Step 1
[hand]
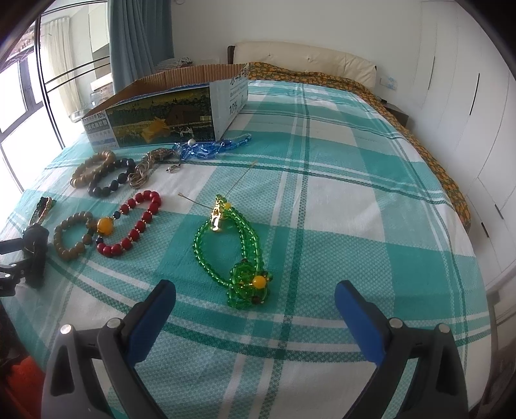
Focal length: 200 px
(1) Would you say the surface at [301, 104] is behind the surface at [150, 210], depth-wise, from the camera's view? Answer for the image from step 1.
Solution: yes
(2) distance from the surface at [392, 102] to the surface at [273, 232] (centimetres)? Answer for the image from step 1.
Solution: approx. 282.0 cm
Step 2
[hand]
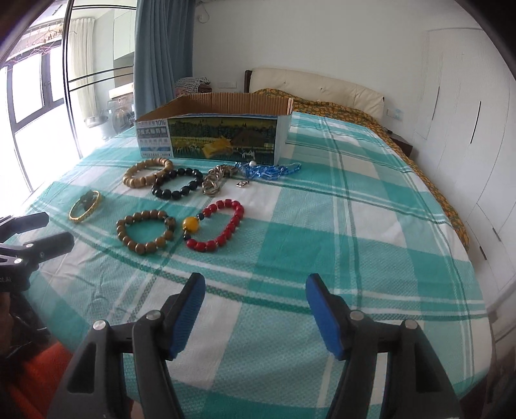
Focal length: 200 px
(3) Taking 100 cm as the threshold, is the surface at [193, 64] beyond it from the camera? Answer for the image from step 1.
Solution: yes
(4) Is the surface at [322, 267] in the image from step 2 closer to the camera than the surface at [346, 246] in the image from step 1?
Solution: no
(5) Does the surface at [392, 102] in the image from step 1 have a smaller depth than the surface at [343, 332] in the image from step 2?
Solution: no
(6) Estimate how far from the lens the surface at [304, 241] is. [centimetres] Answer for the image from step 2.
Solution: approx. 19.5 cm
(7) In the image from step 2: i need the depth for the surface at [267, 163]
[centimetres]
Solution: approx. 30.5 cm
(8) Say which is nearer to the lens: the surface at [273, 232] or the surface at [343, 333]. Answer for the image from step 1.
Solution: the surface at [343, 333]
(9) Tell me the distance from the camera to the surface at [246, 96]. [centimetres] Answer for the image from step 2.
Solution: approx. 39.6 cm
